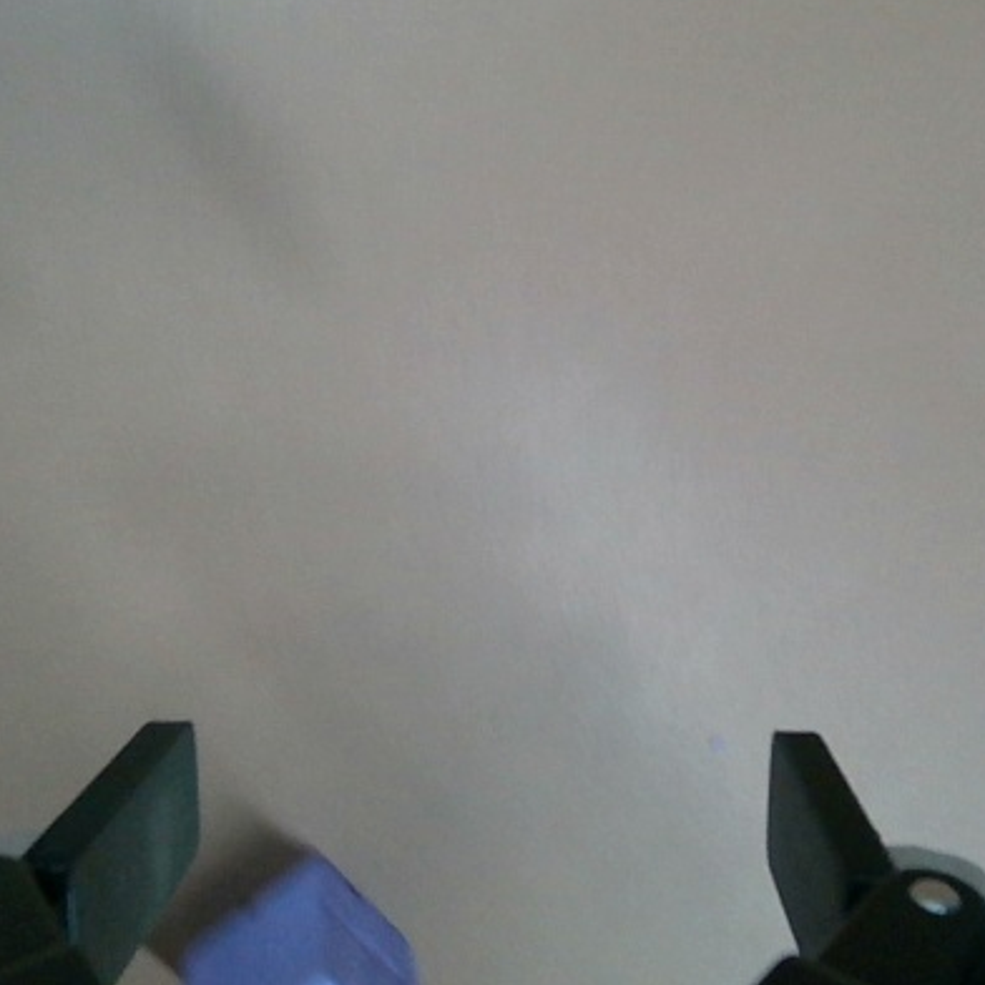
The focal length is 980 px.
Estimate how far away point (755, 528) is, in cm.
37.7
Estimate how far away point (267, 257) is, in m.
0.31
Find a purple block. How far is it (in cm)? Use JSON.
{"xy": [312, 943], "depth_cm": 32.0}
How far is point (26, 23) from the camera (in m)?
0.28
